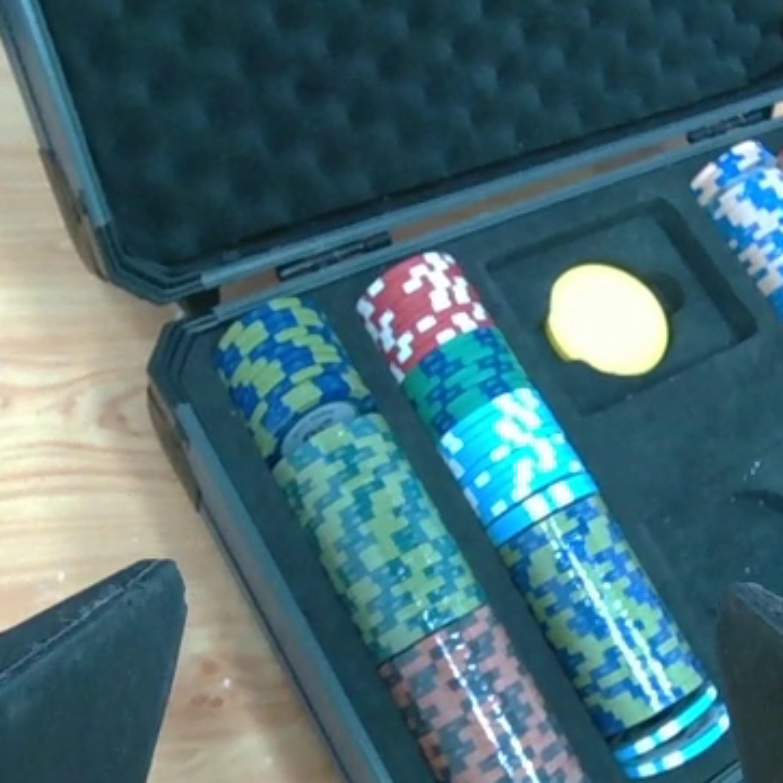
The camera is separated from the yellow disc by 13.8 inches.
To fit around the yellow disc, the fingers should spread 1.9 inches.
distance from the black case at (311, 117) to the yellow disc at (609, 331) is roughly 5.1 inches
